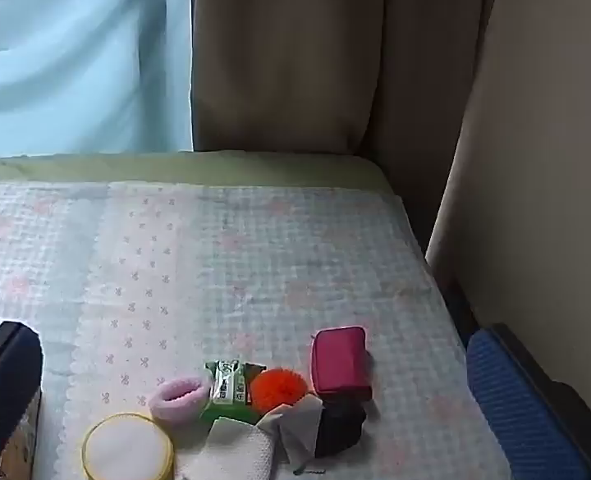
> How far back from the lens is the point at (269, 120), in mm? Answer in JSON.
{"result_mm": 1010}
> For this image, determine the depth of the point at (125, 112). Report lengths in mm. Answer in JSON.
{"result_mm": 1186}
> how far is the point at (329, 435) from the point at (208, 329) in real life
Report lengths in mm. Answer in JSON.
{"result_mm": 241}
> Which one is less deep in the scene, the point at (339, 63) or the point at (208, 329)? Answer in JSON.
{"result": "point at (208, 329)"}
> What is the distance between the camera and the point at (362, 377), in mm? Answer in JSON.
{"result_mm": 601}
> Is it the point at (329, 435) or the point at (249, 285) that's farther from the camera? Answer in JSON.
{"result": "point at (249, 285)"}
